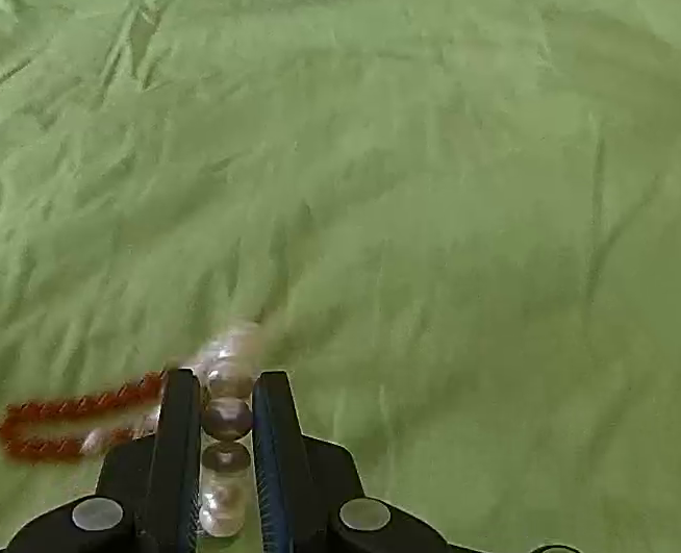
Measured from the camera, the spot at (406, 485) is 155 millimetres away.
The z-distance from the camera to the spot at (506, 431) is 156 millimetres.
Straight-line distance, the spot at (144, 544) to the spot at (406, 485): 95 millimetres.
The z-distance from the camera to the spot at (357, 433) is 167 millimetres.
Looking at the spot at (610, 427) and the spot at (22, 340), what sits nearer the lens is the spot at (610, 427).
